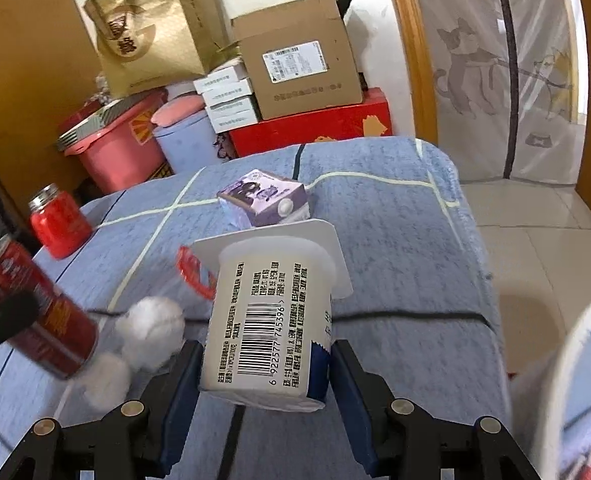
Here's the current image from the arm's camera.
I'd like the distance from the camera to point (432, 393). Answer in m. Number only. 0.133
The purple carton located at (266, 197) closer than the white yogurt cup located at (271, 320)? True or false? false
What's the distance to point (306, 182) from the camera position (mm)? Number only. 328
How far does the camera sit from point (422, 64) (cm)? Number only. 67.4
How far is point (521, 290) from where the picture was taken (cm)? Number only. 72.5
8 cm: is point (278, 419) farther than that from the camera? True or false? true
